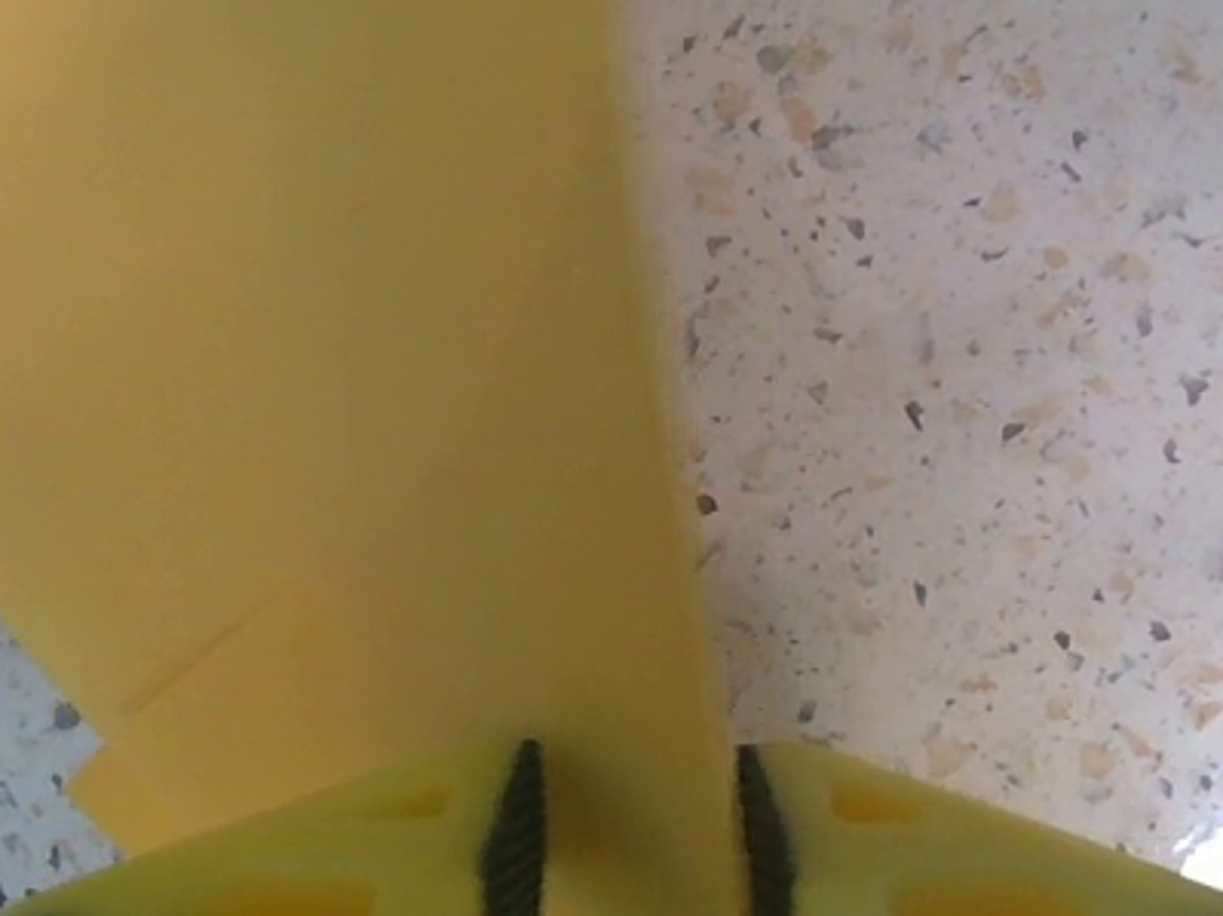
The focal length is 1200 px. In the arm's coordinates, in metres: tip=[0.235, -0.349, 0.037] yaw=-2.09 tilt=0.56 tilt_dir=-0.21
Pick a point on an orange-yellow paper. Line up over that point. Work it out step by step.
Orange-yellow paper: at (127, 105)
Going straight down, the gripper lands at: (685, 728)
Gap right in the picture ≈ -0.062 m
Gap up in the picture ≈ 0.065 m
Picture right, in the arm's axes = (cos(yaw), sin(yaw)) = (cos(-2.09), sin(-2.09)) = (-0.496, -0.868)
Picture up, in the arm's axes = (-sin(yaw), cos(yaw)) = (0.868, -0.496)
Move = gap right · picture right + gap up · picture up = -0.062 · (-0.496, -0.868) + 0.065 · (0.868, -0.496) = (0.087, 0.022) m
New position = tip + move = (0.235, -0.349) + (0.087, 0.022) = (0.322, -0.327) m
Length of the move = √(0.087² + 0.022²) = 0.090 m
Lined up before the move (within 0.02 m)? 0.090 ≥ 0.02, so no
